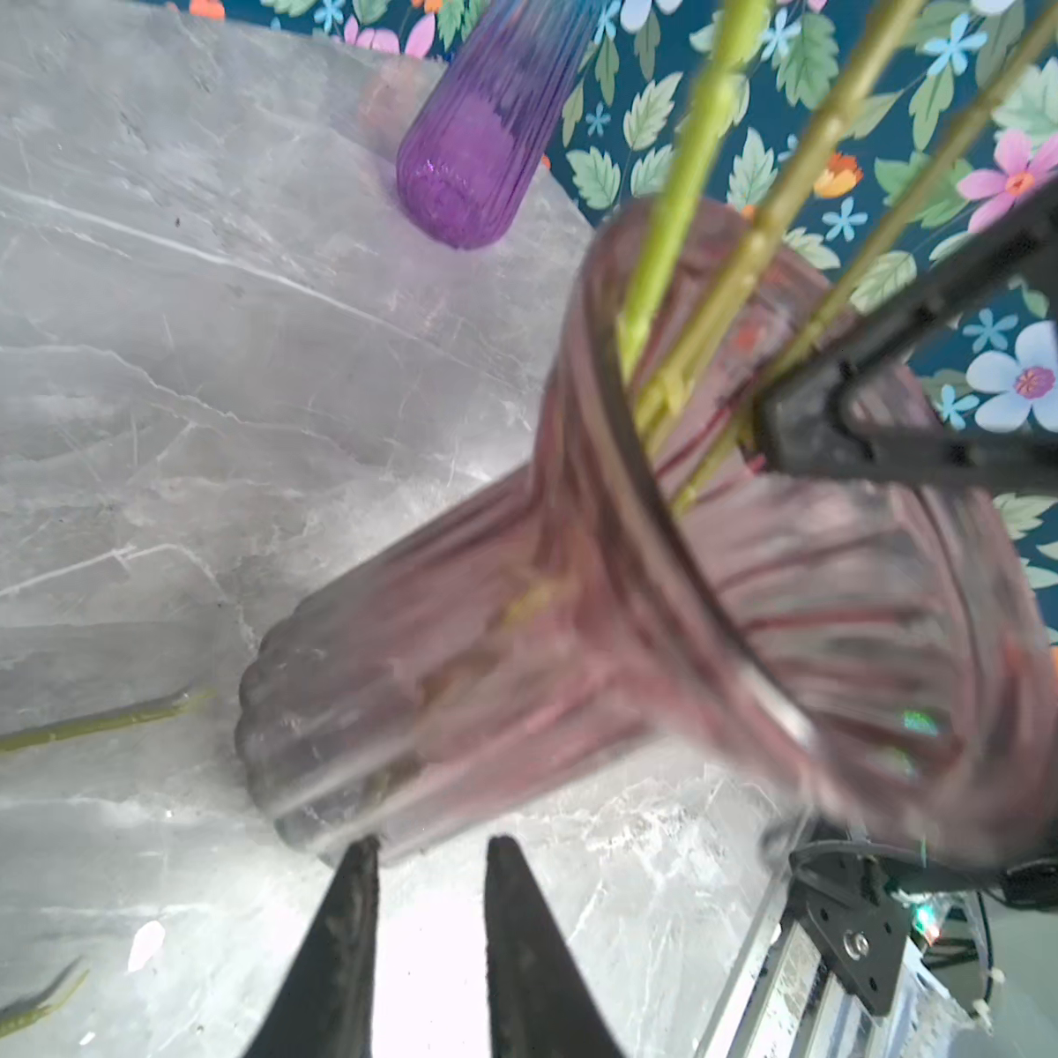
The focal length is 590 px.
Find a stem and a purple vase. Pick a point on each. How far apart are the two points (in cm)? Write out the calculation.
Stem: at (138, 714), depth ≈ 23.2 cm
Purple vase: at (473, 145), depth ≈ 45.3 cm
Offset across the image ≈ 37.5 cm
Depth offset = 45.3 - 23.2 = 22.1 cm
Total distance = √(offset across the image² + depth offset²) = √(37.5² + 22.1²) = 43.5 cm
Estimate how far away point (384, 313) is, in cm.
42.2
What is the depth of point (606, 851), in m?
0.305
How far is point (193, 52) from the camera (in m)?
0.458
